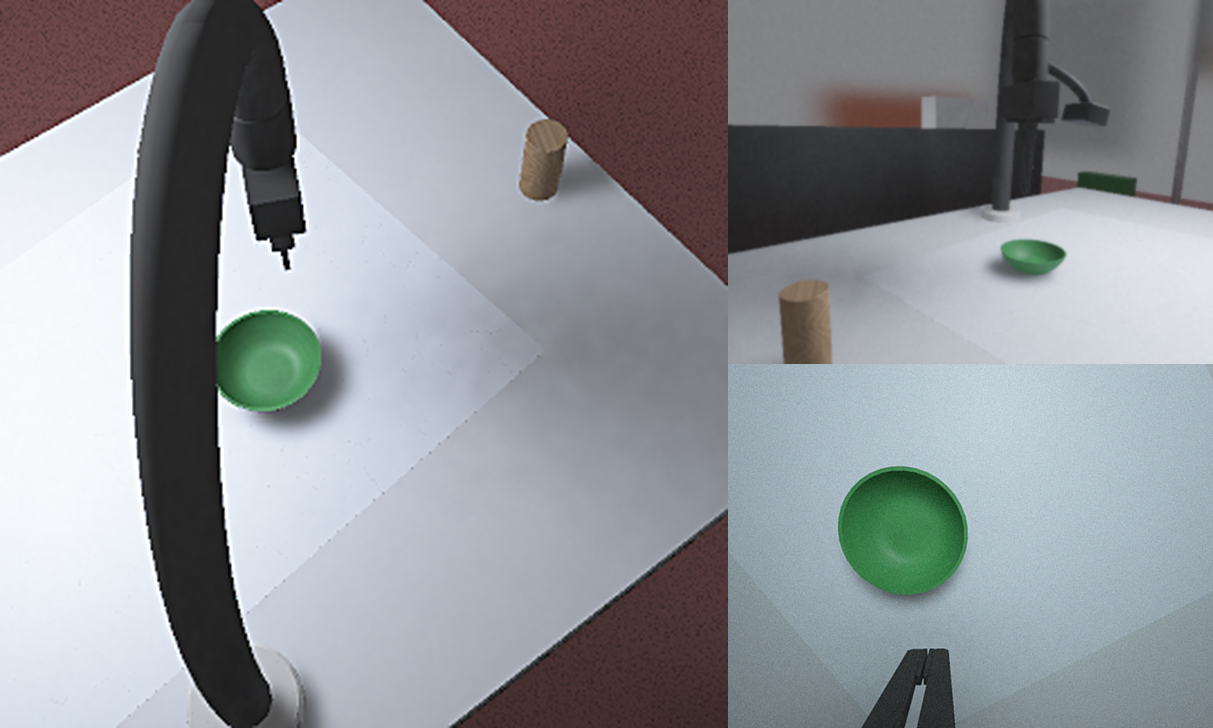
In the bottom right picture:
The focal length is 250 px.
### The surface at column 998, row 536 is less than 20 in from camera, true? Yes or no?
Yes.

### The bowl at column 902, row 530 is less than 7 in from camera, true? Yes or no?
No.

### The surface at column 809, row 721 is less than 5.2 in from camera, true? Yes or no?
No.

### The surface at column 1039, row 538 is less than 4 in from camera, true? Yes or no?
No.

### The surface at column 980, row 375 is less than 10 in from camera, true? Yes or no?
Yes.

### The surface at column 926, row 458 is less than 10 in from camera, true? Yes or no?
Yes.

